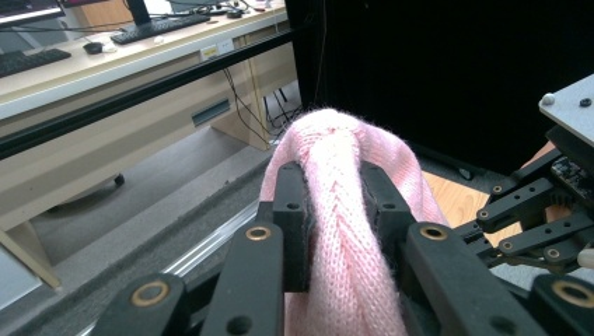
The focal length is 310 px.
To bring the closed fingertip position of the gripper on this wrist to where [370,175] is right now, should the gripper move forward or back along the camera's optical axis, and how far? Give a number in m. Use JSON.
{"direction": "back", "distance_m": 0.017}

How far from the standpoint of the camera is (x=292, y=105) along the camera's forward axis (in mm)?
2199

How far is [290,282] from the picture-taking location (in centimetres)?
8.2

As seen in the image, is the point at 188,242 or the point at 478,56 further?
the point at 188,242

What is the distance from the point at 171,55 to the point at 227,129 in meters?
0.793

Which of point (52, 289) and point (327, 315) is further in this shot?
point (52, 289)

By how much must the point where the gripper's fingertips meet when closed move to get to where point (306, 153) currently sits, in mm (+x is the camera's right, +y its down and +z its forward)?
(-7, -13, -7)

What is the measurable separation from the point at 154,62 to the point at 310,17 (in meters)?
0.646

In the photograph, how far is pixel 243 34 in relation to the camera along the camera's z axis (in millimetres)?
1389

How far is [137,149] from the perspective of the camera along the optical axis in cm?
125.7

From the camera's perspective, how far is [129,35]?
1265 mm

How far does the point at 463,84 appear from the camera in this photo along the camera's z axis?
1193 mm

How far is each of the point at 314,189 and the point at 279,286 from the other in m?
0.040

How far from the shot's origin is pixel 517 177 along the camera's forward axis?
0.206 m

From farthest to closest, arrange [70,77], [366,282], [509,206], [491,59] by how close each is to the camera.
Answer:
[491,59]
[70,77]
[509,206]
[366,282]

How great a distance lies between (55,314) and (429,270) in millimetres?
1480

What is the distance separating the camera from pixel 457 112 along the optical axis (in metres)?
1.276

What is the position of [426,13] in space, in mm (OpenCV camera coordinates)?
(487, -585, 1139)

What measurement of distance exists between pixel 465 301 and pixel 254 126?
1735 mm

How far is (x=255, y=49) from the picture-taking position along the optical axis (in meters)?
1.124

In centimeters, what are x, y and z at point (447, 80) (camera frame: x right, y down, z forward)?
(61.0, -35.7, 122.9)

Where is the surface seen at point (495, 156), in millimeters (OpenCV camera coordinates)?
(823, -51, 1257)

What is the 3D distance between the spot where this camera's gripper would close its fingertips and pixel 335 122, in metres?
0.025

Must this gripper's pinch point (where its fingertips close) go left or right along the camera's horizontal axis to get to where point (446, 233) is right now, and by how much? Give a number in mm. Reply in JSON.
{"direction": "right", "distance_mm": 25}

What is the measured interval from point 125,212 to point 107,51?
75.9 centimetres

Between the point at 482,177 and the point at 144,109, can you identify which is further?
the point at 482,177

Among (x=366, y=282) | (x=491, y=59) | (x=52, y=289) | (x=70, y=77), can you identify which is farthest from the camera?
(x=52, y=289)
